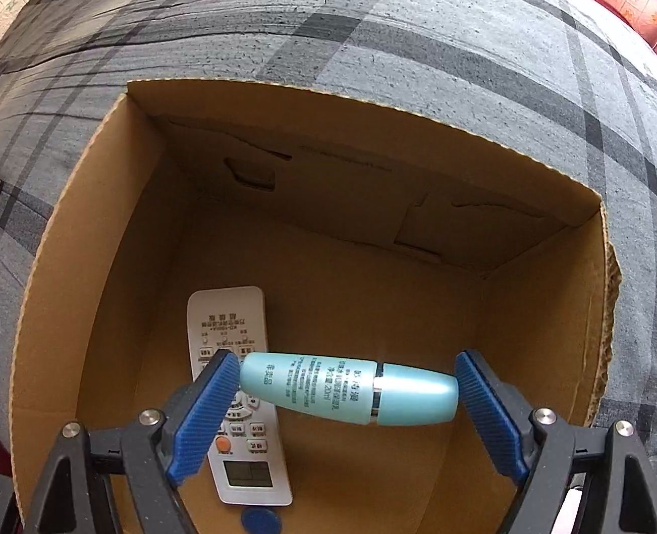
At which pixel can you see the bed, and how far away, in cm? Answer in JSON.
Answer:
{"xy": [404, 19], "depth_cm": 25.6}

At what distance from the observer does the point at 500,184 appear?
10.2cm

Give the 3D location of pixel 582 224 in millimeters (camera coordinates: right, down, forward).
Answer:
(105, -18, 96)

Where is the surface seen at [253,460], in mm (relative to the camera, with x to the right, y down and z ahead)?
(-44, 109, 149)

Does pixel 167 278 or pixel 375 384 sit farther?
pixel 167 278

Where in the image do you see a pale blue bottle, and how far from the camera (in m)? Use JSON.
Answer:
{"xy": [349, 388], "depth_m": 0.108}

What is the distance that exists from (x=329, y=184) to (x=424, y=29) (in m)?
0.26

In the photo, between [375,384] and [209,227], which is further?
[209,227]

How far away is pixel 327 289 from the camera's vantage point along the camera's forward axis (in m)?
0.19

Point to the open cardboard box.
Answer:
[67,240]

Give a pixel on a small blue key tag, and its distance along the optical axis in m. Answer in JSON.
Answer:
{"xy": [261, 527], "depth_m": 0.146}

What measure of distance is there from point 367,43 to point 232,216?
0.21 metres

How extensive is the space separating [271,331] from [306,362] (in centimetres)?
7.1

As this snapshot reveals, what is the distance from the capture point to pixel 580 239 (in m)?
0.10

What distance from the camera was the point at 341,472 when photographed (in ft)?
0.53

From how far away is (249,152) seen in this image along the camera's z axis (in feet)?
0.45

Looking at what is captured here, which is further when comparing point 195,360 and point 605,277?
point 195,360

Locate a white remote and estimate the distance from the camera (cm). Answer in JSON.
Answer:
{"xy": [240, 422], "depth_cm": 15.3}

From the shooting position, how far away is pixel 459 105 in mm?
224

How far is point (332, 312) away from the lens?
0.611ft

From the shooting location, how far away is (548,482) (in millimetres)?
42

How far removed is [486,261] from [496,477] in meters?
0.12
